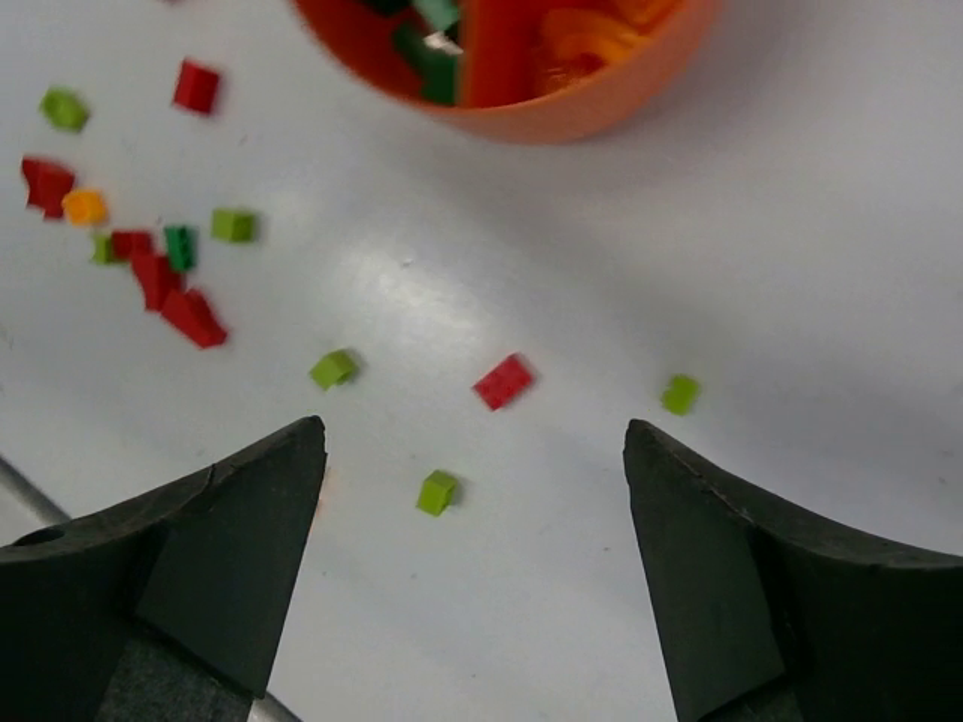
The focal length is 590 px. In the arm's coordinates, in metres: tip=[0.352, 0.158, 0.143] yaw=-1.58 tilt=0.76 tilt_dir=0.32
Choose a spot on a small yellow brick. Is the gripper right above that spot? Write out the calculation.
Small yellow brick: pixel (85, 206)
Spot straight below the gripper: (570, 353)
Offset right in the picture ≈ -0.275 m
Offset up in the picture ≈ 0.072 m
Picture right, in the arm's axes = (cos(yaw), sin(yaw)) = (cos(-1.58), sin(-1.58)) = (-0.009, -1.000)
Picture up, in the arm's axes = (-sin(yaw), cos(yaw)) = (1.000, -0.009)
Move = offset right × picture right + offset up × picture up = -0.275 × (-0.009, -1.000) + 0.072 × (1.000, -0.009) = (0.074, 0.274) m
Goal = tip + move = (0.352, 0.158) + (0.074, 0.274) = (0.426, 0.432) m
Length of the move = √(0.074² + 0.274²) = 0.284 m
Lined up (within 0.02 m)? 0.284 ≥ 0.02, so no
